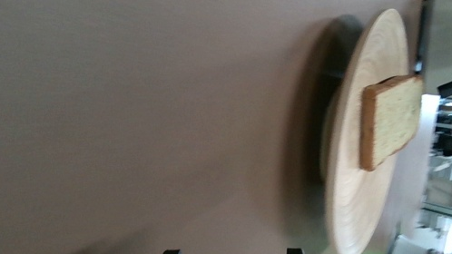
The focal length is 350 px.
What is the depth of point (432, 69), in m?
0.80
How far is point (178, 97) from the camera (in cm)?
19.0
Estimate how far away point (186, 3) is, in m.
0.18
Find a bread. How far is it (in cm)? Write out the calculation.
Position in the image: (390, 102)
Endpoints: (389, 155), (393, 77)
Apparent size = √((393 − 389)² + (155 − 77)²) = 78 px
True size ≈ 9.7 cm
Depth = focal length × true size / apparent size = 350 × 9.7 / 78 = 43.5 cm
